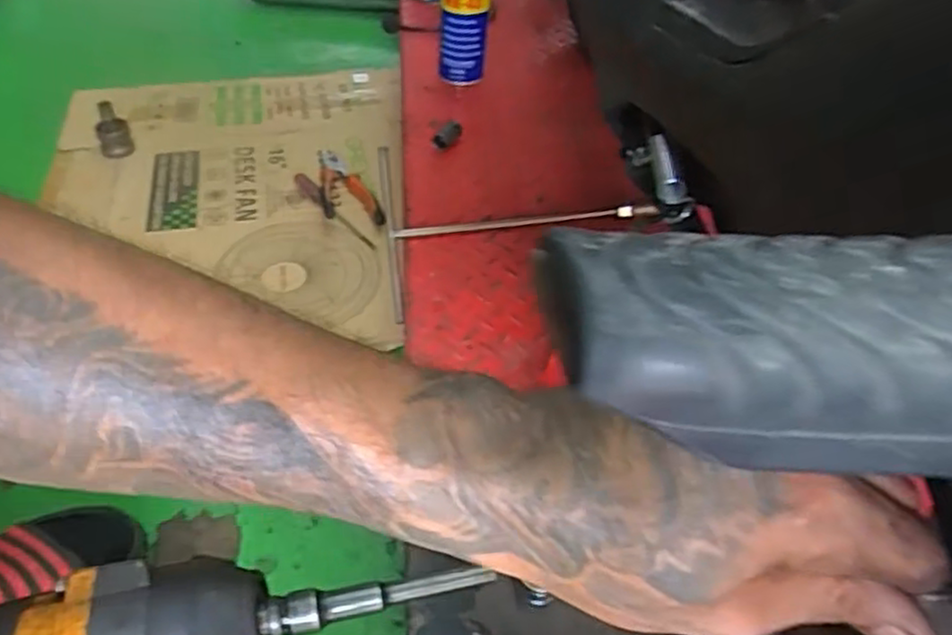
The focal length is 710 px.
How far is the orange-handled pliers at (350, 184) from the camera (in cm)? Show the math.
Edge pixels: (319, 165), (386, 223)
Actual size parallel to the image plane ≈ 12.9 cm
Apparent size = √((386 − 319)² + (223 − 165)²) = 89 px
Distance from the camera = focal length × actual size ÷ apparent size = 710 × 12.9 ÷ 89 = 102.9 cm
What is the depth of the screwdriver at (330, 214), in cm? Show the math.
Edge pixels: (294, 181), (375, 247)
Actual size parallel to the image plane ≈ 14.6 cm
Apparent size = √((375 − 294)² + (247 − 181)²) = 104 px
Distance from the camera = focal length × actual size ÷ apparent size = 710 × 14.6 ÷ 104 = 99.7 cm
